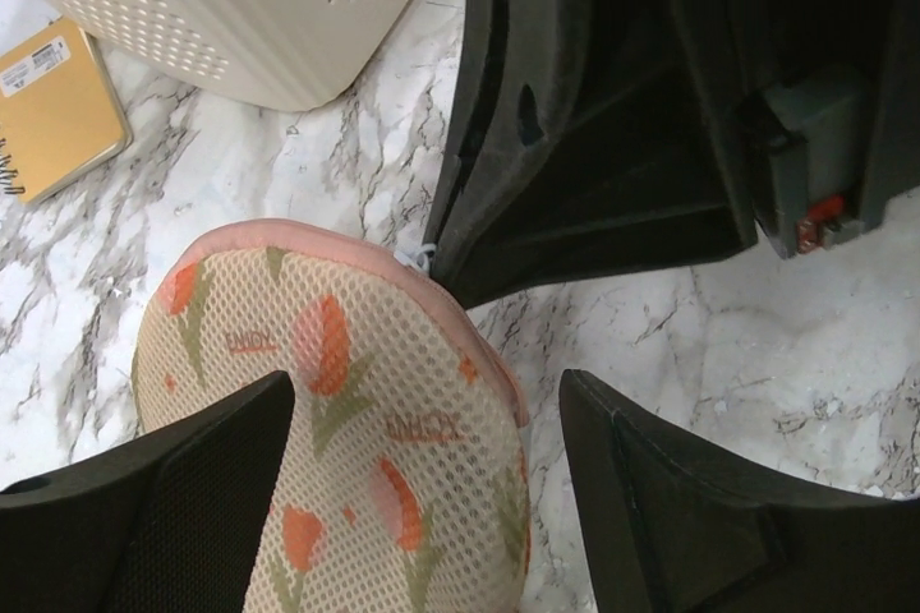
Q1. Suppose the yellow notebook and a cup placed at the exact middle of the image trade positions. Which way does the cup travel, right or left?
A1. left

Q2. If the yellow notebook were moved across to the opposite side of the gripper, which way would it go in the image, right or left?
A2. right

